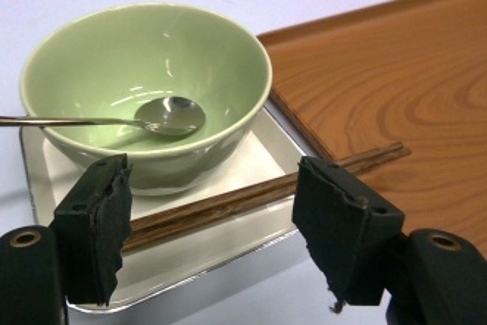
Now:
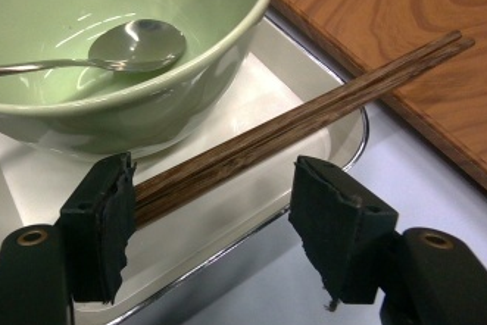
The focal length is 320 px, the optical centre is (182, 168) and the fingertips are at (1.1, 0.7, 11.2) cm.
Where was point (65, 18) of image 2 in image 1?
[122, 87]
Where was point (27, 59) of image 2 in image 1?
[88, 111]
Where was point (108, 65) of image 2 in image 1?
[146, 126]
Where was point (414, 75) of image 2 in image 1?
[364, 168]
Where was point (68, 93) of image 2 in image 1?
[111, 140]
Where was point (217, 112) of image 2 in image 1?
[220, 172]
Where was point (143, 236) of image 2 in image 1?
[148, 255]
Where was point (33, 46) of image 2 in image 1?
[96, 102]
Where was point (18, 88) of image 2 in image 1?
[76, 130]
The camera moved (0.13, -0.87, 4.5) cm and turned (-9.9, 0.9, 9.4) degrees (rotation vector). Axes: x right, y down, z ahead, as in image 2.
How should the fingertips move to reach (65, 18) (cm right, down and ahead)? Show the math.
Match in image 1: (122, 87)
Lens distortion: small
Corrected for the turn = (122, 87) rotated by (9.9, -0.9, -9.4) degrees = (95, 37)
Shift in x = 95 − 65 = 30 px
Pixels from centre = 95 − 182 = -87 px
Depth = (focal length × move right − pixels from centre × move ahead) / shift = (320 × 0.13 − (-87) × 4.5) / 30 = (41.6 − (-391.5)) / 30 = 433.1 / 30 = 14.4 cm
Right of the camera = (x − centre x) × depth / focal length = (65 − 182) × 14.4 / 320 = -5.3 cm
Down from the camera = (y − centre y) × depth / focal length = (18 − 168) × 14.4 / 320 = -6.8 cm
From the fingertips = (right, down, depth) − fingertips = (-5.3, -6.8, 14.4) − (1.1, 0.7, 11.2) = (-6.4, -7.5, 3.2) cm
Between the fingers? no
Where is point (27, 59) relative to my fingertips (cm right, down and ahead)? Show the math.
Match in image 1: (88, 111)
Lens distortion: small
Corrected for the turn = (88, 111) rotated by (9.9, -0.9, -9.4) degrees = (65, 69)
Shift in x = 65 − 27 = 38 px
Pixels from centre = 65 − 182 = -117 px
Depth = (focal length × move right − pixels from centre × move ahead) / shift = (320 × 0.13 − (-117) × 4.5) / 38 = (41.6 − (-526.5)) / 38 = 568.1 / 38 = 15.0 cm
Right of the camera = (x − centre x) × depth / focal length = (27 − 182) × 15.0 / 320 = -7.3 cm
Down from the camera = (y − centre y) × depth / focal length = (59 − 168) × 15.0 / 320 = -5.1 cm
From the fingertips = (right, down, depth) − fingertips = (-7.3, -5.1, 15.0) − (1.1, 0.7, 11.2) = (-8.4, -5.8, 3.8) cm
Between the fingers? no
